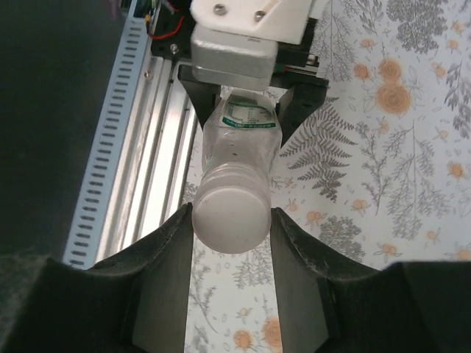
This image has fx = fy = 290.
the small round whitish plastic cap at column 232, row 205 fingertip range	15 mm
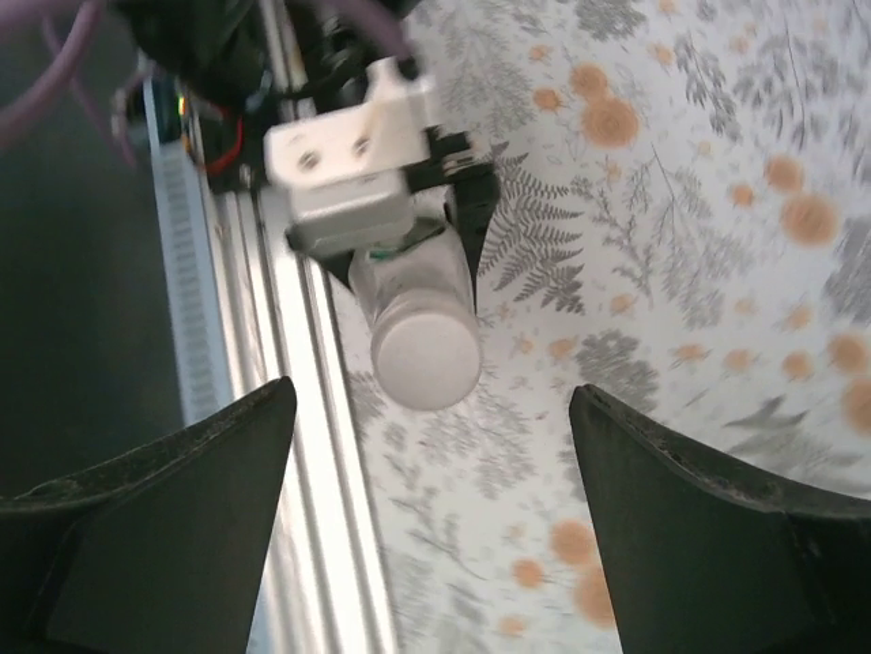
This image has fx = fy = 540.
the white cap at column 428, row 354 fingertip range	37 mm
